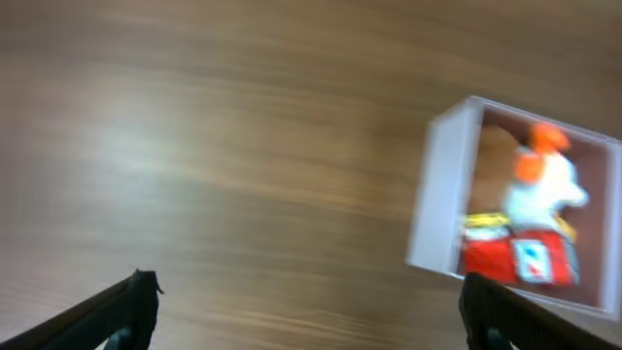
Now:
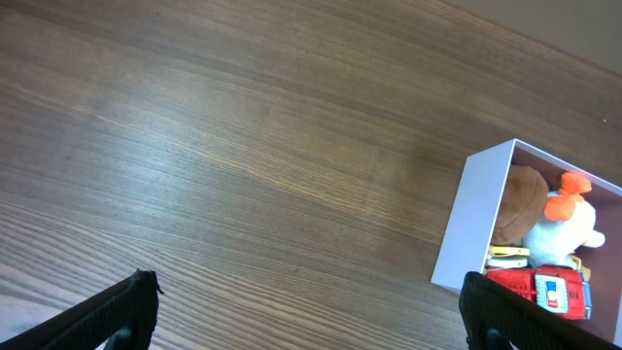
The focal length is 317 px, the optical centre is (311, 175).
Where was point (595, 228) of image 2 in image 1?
[576, 184]
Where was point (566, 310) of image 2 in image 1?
[551, 279]
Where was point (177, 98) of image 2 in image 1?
[109, 108]
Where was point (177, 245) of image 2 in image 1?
[132, 265]
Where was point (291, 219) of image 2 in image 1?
[250, 219]
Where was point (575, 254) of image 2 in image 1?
[558, 215]
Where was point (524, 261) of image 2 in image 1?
[504, 229]
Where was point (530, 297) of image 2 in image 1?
[510, 268]
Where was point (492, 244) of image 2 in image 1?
[469, 216]
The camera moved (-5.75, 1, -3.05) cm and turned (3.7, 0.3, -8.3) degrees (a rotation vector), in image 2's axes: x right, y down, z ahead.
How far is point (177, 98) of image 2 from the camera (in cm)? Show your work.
Match in image 1: (109, 108)
Lens distortion: small
Corrected for the turn = (109, 108) rotated by (-3.7, -0.3, 8.3) degrees = (120, 101)
Parallax in x = 120 - 177 = -57 px
Pixels from centre = 120 - 311 = -191 px
Depth = (focal length * move right - pixels from centre * move ahead) / parallax = (317 * (-5.75) - (-191) * (-3.05)) / (-57) = (-1822.75 - 582.55) / (-57) = -2405.3 / (-57) = 42.2 cm
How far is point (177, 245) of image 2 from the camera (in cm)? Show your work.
Match in image 1: (132, 265)
Lens distortion: small
Corrected for the turn = (132, 265) rotated by (-3.7, -0.3, 8.3) degrees = (114, 260)
Parallax in x = 114 - 177 = -63 px
Pixels from centre = 114 - 311 = -197 px
Depth = (focal length * move right - pixels from centre * move ahead) / parallax = (317 * (-5.75) - (-197) * (-3.05)) / (-63) = (-1822.75 - 600.85) / (-63) = -2423.6 / (-63) = 38.5 cm
